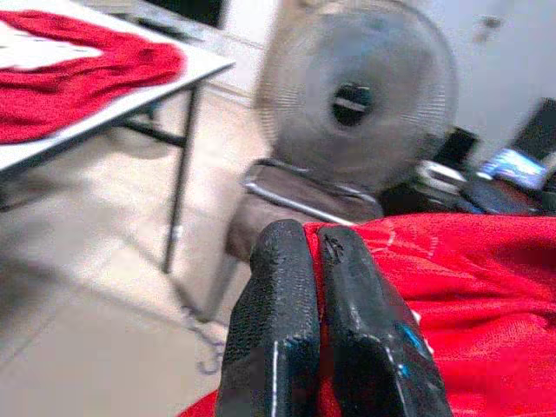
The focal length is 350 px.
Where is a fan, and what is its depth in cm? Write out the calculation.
Location: (358, 95)
Edges: (267, 67), (454, 114)
Size in the image = sqrt((454 - 267)^2 + (114 - 67)^2) = 193 px
Real size ≈ 48.2 cm
Depth = focal length * real size / size in the image = 350 * 48.2 / 193 = 87.4 cm
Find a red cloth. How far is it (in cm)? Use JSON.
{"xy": [45, 99], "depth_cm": 40.5}
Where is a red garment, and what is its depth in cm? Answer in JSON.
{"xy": [475, 274], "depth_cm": 11.2}
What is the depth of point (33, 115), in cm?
35.7
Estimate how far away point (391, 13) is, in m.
0.808
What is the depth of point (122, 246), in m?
1.204
